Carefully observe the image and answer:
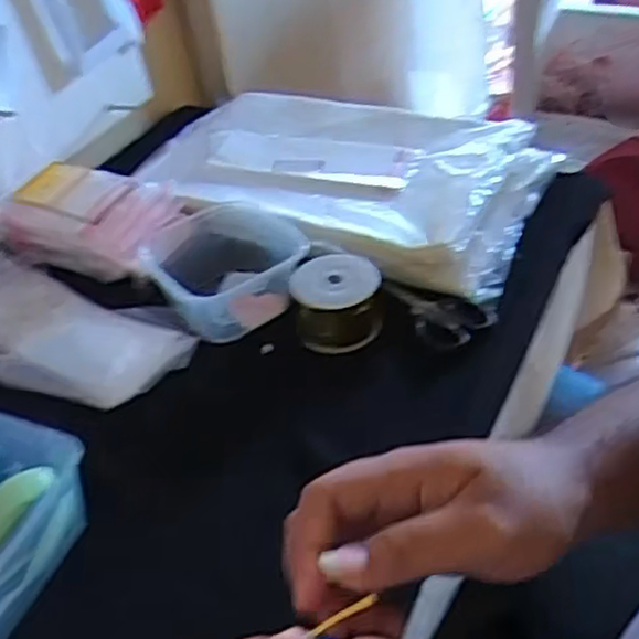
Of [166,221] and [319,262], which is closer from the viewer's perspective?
[319,262]

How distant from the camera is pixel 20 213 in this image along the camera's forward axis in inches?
28.78

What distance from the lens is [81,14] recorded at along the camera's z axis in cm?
82.2

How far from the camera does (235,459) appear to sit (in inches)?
23.71

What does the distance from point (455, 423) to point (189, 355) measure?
0.721 ft

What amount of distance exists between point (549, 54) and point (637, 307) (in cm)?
59.8

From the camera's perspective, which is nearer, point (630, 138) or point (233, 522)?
point (233, 522)

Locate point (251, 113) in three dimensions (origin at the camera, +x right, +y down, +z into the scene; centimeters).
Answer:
(-7.9, -24.0, 91.3)

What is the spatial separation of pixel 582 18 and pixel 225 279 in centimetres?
116.2

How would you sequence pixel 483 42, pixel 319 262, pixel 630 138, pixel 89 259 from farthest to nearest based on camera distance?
pixel 483 42
pixel 630 138
pixel 89 259
pixel 319 262

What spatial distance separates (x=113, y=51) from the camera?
2.883 ft

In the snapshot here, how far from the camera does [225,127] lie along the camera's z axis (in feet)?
2.879

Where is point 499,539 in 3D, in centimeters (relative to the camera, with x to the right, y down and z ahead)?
(7.0, 8.5, 31.5)

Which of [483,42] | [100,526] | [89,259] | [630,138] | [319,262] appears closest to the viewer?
[100,526]

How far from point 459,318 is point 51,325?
1.139 ft

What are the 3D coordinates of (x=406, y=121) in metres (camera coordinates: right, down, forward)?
(0.093, -0.211, 0.841)

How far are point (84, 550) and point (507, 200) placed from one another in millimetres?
474

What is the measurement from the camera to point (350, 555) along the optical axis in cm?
31.0

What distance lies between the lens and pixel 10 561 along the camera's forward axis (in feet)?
1.593

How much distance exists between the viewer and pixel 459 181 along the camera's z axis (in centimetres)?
74.8

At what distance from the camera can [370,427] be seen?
0.620 m

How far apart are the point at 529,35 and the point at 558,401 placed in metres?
1.096

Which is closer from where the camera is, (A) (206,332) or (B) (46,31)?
(A) (206,332)
